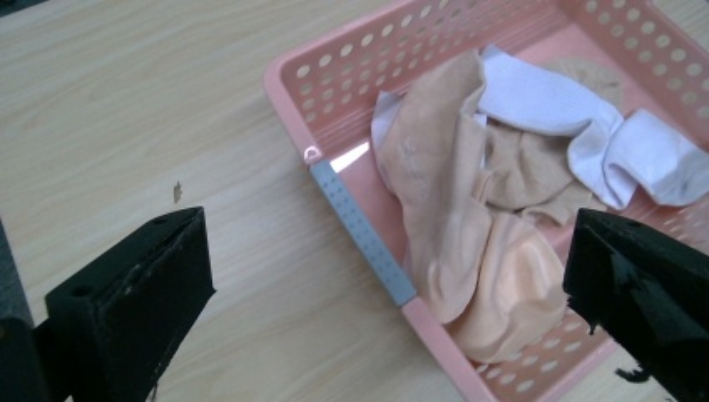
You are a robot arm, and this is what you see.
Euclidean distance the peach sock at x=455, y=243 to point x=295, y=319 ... 11.7 centimetres
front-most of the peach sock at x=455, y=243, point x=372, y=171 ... The peach sock at x=455, y=243
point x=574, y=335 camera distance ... 18.1 centimetres
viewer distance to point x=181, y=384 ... 22.2 centimetres
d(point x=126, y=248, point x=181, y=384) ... 19.6 centimetres
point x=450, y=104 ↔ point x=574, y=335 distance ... 14.2 centimetres
